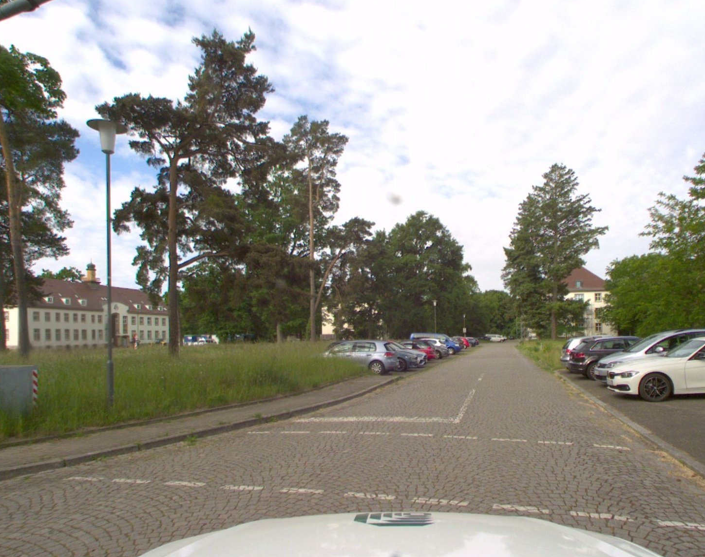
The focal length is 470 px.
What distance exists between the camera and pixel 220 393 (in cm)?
1054

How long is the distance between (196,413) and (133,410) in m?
1.16

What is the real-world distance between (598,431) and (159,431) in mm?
7452

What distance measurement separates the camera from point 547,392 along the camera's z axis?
1270 centimetres

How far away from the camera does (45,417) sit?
26.1 feet

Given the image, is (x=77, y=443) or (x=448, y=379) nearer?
(x=77, y=443)

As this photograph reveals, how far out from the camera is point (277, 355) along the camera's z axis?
13.7m

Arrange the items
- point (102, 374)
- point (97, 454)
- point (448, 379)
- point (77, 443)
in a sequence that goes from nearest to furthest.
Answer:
point (97, 454), point (77, 443), point (102, 374), point (448, 379)

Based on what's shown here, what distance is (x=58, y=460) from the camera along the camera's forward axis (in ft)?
20.9

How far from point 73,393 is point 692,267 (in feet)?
69.7

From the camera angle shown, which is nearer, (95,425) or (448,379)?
(95,425)

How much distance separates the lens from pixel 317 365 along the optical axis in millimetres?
15488

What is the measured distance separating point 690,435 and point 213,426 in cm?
784

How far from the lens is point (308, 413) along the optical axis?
10316mm

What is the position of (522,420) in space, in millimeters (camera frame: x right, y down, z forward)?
(3173, 2617, 8357)

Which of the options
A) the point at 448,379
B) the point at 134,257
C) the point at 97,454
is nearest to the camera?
the point at 97,454

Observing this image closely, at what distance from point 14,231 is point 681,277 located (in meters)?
58.6

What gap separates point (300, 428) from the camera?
8.31 m

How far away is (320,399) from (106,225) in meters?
5.96

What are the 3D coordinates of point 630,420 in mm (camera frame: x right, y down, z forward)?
(5239, 2625, 8275)

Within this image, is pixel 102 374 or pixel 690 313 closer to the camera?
pixel 102 374

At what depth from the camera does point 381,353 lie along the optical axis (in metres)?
19.5

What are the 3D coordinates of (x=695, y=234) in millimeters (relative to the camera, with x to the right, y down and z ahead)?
(13452, -1681, 17817)
